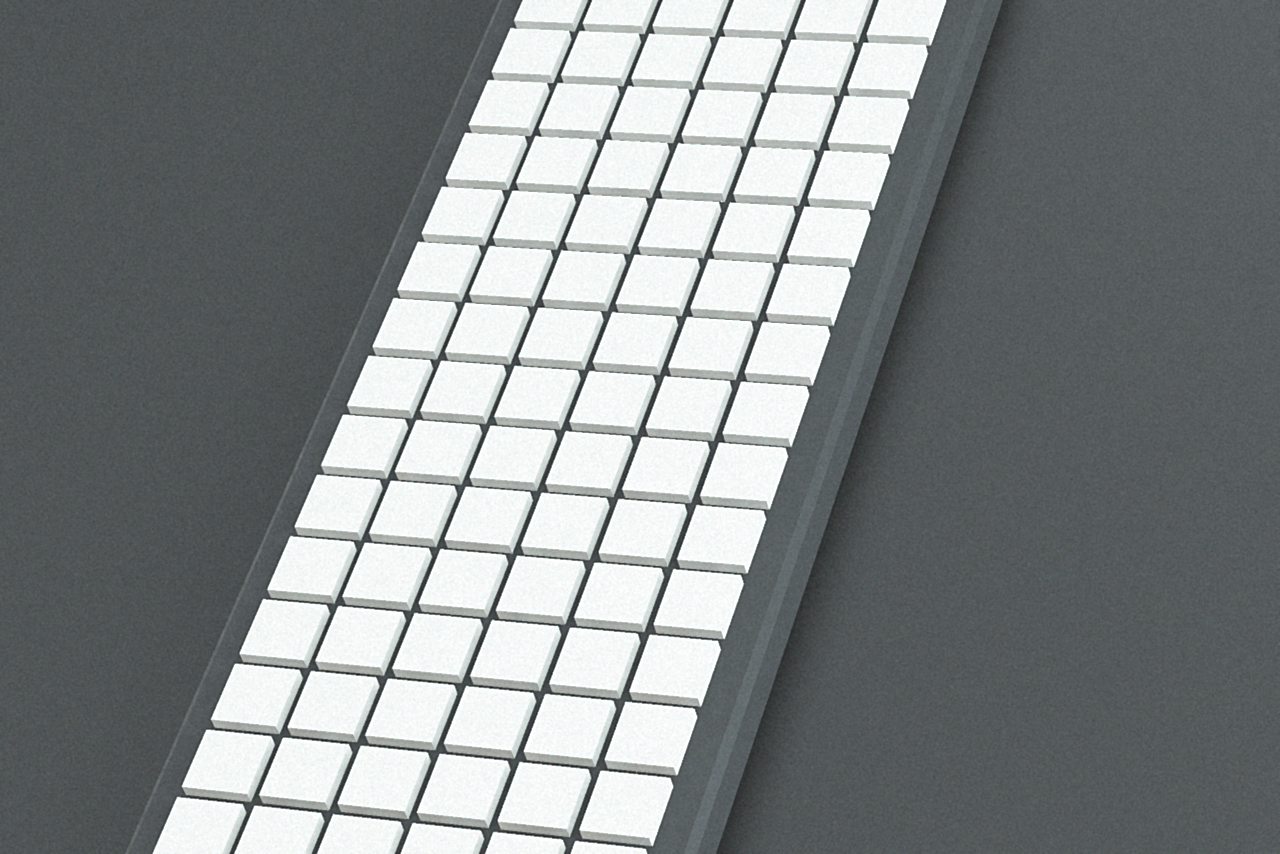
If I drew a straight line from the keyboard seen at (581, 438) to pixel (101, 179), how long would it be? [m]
0.190 m.
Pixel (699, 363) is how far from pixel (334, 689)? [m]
0.119 m.
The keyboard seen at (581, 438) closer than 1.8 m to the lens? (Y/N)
Y.
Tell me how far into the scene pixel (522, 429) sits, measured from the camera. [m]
1.013 m.
